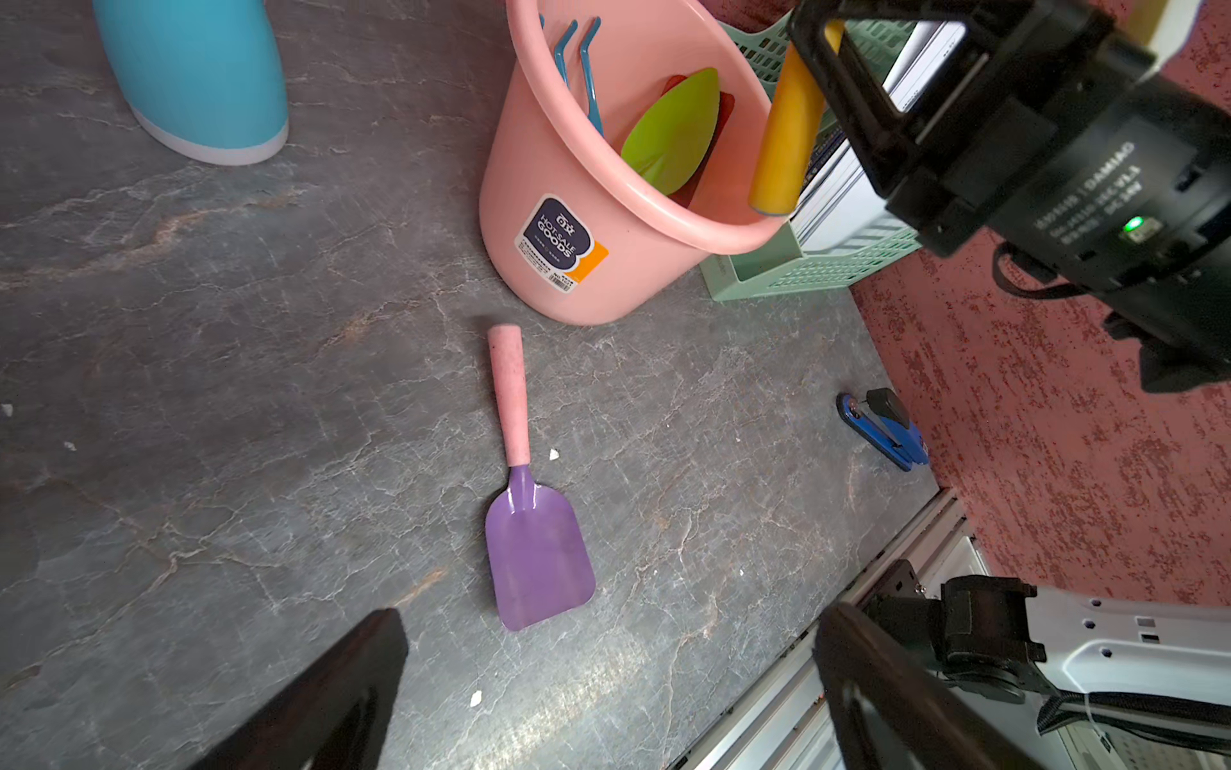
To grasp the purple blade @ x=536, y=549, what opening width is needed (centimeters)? 6.8 cm
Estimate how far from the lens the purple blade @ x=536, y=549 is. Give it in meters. 0.314 m
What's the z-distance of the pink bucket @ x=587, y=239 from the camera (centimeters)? 27.8 cm
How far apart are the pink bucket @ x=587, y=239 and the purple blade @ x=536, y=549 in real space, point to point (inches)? 8.1 in
